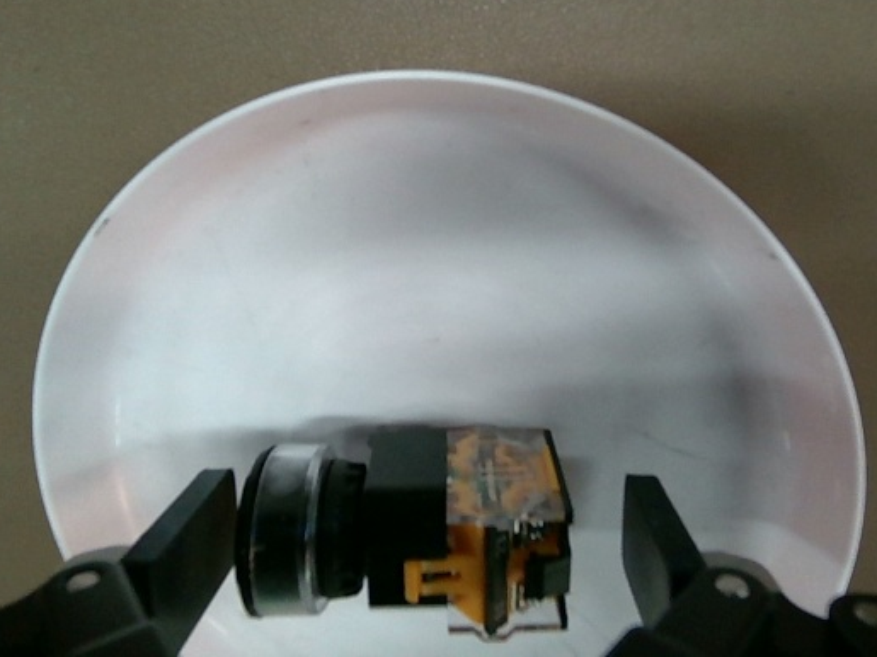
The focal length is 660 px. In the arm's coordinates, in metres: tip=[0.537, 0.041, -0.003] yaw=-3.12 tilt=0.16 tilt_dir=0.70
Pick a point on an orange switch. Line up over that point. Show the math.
Orange switch: pixel (416, 538)
Going straight down, the gripper lands at: (435, 490)
Gap right in the image ≈ 0.002 m
Gap up in the image ≈ 0.011 m, ignoring height (the point only appears below the landing spot because of the viewpoint)
Image right, in the arm's axes = (cos(yaw), sin(yaw)) = (cos(-3.12), sin(-3.12)) = (-1.000, -0.022)
Image up, in the arm's axes = (-sin(yaw), cos(yaw)) = (0.022, -1.000)
Move = gap right × image right + gap up × image up = 0.002 × (-1.000, -0.022) + 0.011 × (0.022, -1.000) = (-0.002, -0.011) m
New position = tip + move = (0.537, 0.041) + (-0.002, -0.011) = (0.535, 0.030) m
Distance to move = √((-0.002)² + (-0.011)²) = 0.011 m
Already lined up (within 0.02 m)? 0.011 < 0.02, so yes
